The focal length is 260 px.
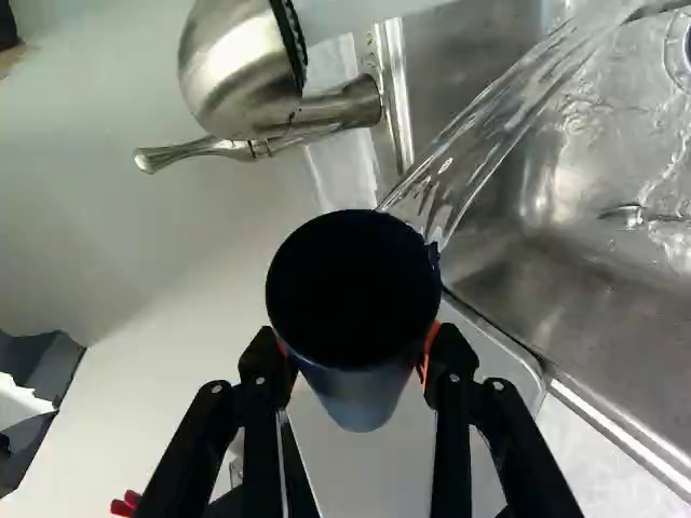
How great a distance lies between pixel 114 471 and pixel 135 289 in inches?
16.79

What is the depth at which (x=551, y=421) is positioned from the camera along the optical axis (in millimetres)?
343

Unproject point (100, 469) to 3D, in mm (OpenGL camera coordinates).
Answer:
(-501, -397, -489)

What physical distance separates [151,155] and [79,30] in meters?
0.18

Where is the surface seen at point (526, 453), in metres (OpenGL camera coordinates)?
(0.062, -0.067, -0.091)

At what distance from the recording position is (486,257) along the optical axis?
0.39 m

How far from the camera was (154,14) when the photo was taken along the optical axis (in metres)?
0.27

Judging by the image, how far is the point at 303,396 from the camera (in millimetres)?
540

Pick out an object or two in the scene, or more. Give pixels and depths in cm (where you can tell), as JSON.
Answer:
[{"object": "sink basin", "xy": [540, 254], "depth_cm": 37.8}, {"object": "dark cup", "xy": [356, 394]}]

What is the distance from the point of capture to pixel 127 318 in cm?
39.7

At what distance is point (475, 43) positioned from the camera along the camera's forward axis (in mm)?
282

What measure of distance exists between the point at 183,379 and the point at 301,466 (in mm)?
274

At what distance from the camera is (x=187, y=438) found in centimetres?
9.8

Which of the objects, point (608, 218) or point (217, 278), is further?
point (217, 278)

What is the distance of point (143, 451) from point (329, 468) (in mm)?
402

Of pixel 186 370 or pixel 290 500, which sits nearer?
pixel 290 500

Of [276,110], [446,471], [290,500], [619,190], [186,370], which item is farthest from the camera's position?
[186,370]

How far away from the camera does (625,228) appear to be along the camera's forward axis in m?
0.32
